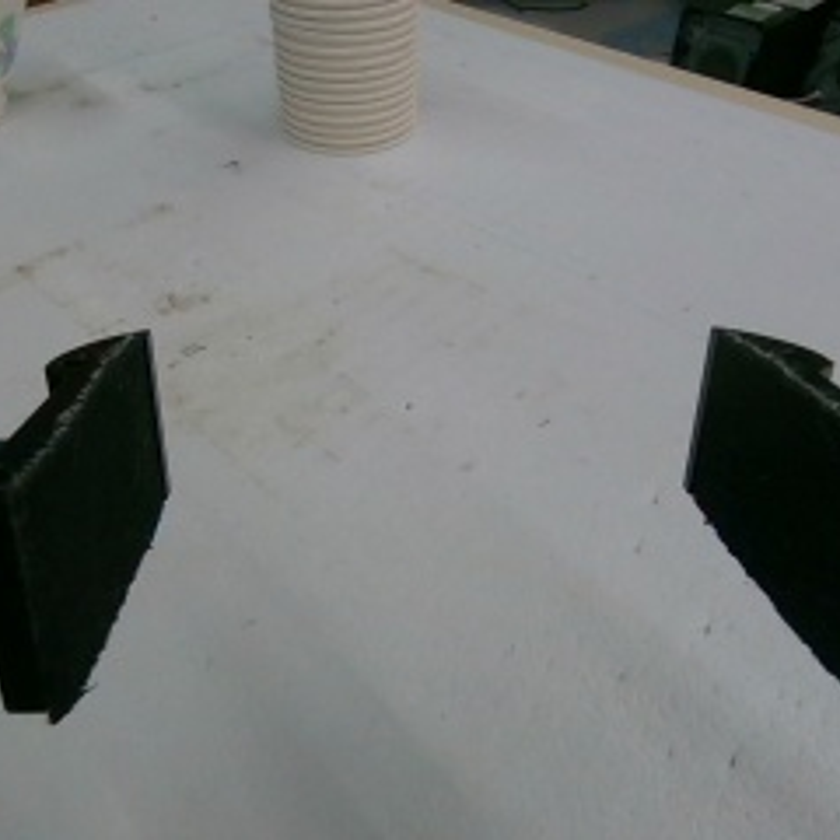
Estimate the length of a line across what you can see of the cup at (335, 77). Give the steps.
Actual size ≈ 6.8 cm
Edges: (278, 77), (414, 77)
Size in the image = 414 - 278 = 136 px
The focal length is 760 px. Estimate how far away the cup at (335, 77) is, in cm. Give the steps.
Distance from the camera = focal length × actual size / size in the image = 760 × 6.8 / 136 = 38.0 cm
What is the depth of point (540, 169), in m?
0.368
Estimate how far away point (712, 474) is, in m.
0.110
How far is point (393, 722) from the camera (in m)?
0.177
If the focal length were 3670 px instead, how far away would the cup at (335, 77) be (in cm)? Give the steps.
Distance from the camera = focal length × actual size / size in the image = 3670 × 6.8 / 136 = 183.5 cm
